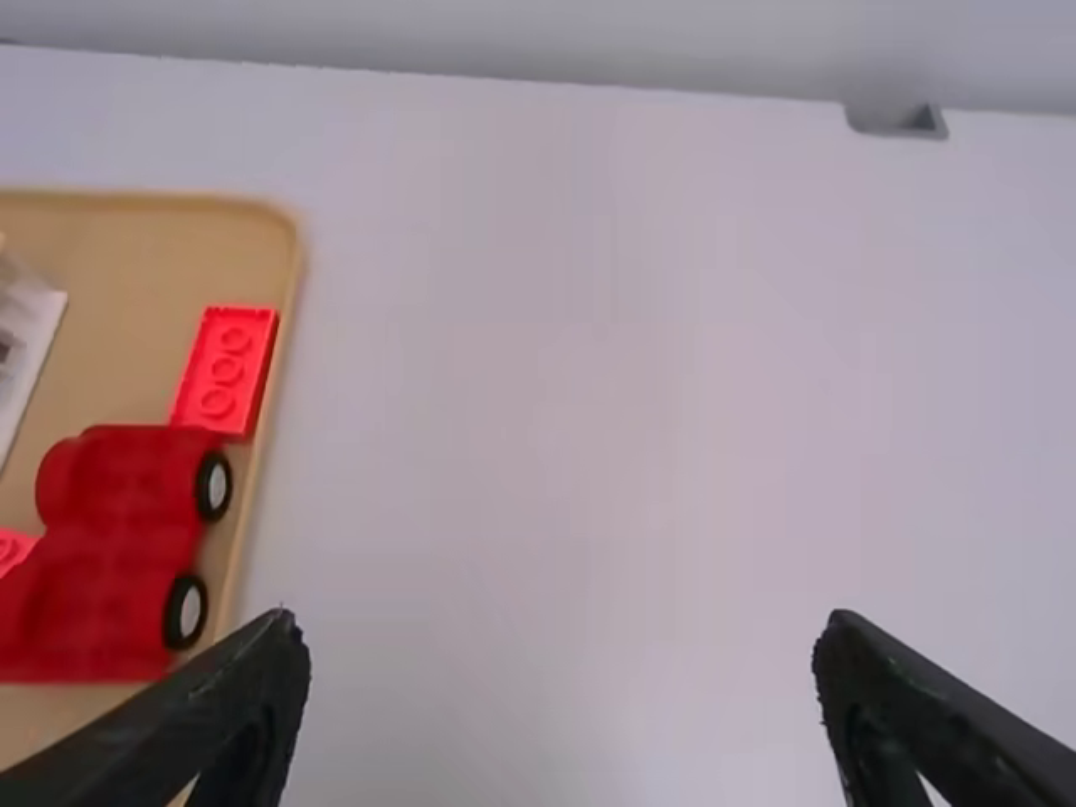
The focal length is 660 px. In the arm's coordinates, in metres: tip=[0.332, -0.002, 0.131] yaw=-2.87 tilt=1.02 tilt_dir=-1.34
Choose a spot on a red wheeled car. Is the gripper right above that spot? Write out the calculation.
Red wheeled car: pixel (118, 545)
Spot straight below the gripper: (525, 748)
Error right in the image ≈ -0.147 m
Error up in the image ≈ 0.061 m
Image right, in the arm's axes = (cos(yaw), sin(yaw)) = (cos(-2.87), sin(-2.87)) = (-0.963, -0.268)
Image up, in the arm's axes = (-sin(yaw), cos(yaw)) = (0.268, -0.963)
Move = error right × image right + error up × image up = -0.147 × (-0.963, -0.268) + 0.061 × (0.268, -0.963) = (0.158, -0.019) m
New position = tip + move = (0.332, -0.002) + (0.158, -0.019) = (0.490, -0.021) m
Length of the move = √(0.158² + (-0.019)²) = 0.159 m
Lined up (within 0.02 m)? 0.159 ≥ 0.02, so no
